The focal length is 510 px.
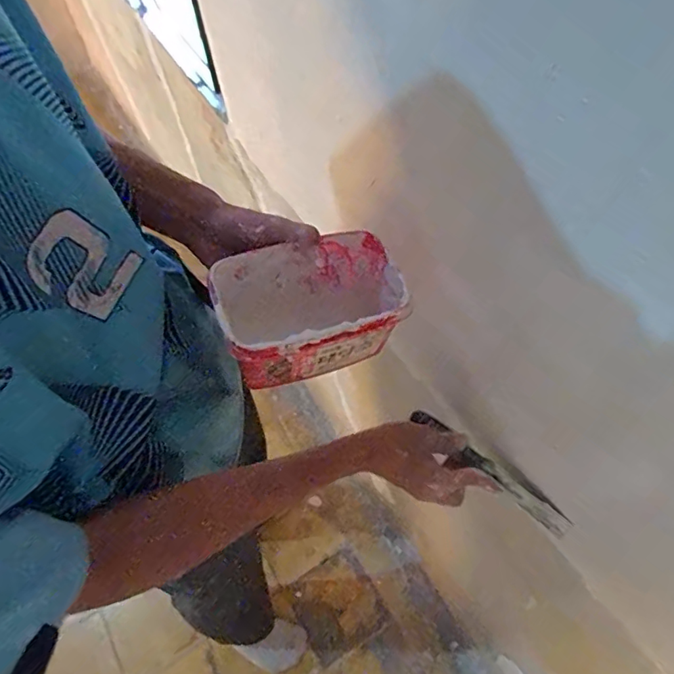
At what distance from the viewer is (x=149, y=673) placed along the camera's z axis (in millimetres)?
1251

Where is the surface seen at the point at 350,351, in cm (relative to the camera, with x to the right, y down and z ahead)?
(1.2, 1.3, 44.7)

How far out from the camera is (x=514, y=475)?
0.544 m

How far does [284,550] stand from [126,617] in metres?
0.428

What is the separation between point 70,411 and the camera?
1.184 ft

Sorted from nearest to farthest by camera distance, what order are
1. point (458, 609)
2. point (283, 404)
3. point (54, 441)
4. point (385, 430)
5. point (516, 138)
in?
point (516, 138) → point (54, 441) → point (385, 430) → point (458, 609) → point (283, 404)

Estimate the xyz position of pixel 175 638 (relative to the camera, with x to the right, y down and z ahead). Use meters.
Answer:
(-0.413, 0.770, 1.303)

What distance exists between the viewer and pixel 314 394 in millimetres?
1558

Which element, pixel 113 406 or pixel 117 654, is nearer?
pixel 113 406

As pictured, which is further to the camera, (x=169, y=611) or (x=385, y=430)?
(x=169, y=611)

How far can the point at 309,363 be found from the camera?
0.434 m

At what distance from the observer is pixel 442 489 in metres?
0.506

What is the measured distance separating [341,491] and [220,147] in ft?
3.052

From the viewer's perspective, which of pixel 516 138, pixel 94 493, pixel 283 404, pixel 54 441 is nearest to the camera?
pixel 516 138

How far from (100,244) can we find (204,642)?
1.292 m

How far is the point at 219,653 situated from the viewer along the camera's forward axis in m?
1.282

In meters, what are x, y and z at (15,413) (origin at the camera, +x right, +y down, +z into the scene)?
(-0.196, 0.047, 0.310)

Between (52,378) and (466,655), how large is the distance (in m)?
1.215

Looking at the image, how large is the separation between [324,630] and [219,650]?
270 mm

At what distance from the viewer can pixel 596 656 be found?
62.2cm

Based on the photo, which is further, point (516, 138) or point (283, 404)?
point (283, 404)

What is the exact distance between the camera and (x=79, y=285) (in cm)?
33.8

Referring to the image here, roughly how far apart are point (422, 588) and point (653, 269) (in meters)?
1.211
